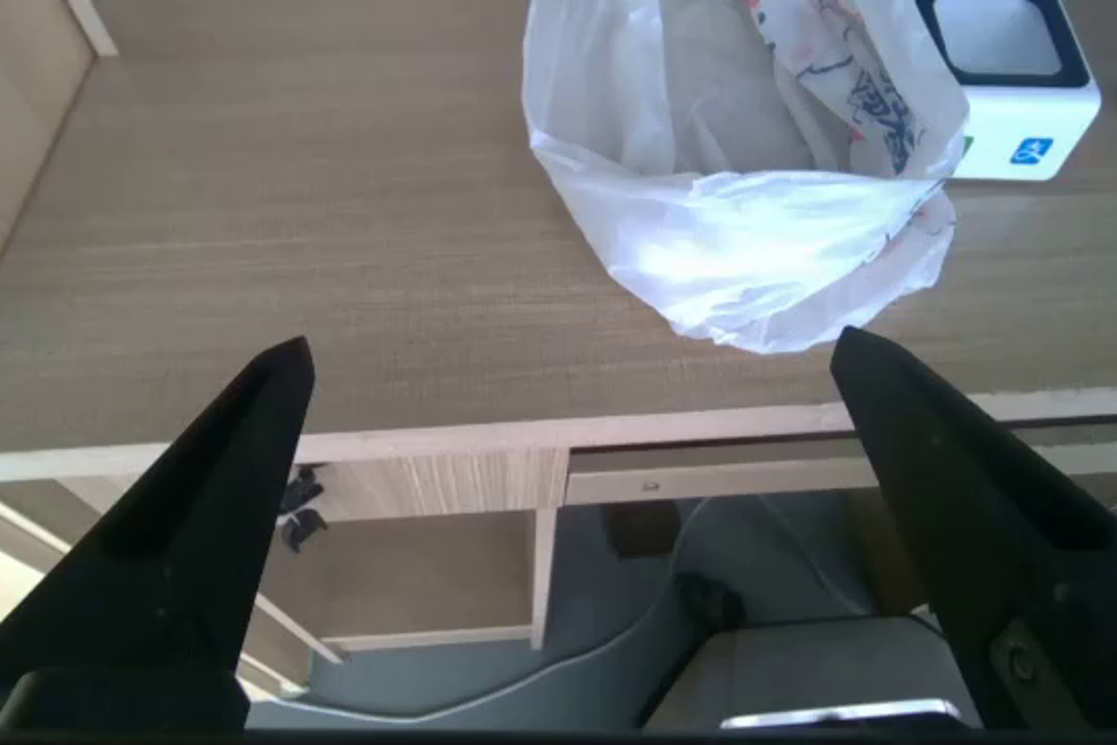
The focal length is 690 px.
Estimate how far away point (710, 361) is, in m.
0.321
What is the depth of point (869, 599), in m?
0.889
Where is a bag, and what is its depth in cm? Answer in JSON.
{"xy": [747, 123], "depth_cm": 40.6}
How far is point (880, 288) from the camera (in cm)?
30.2
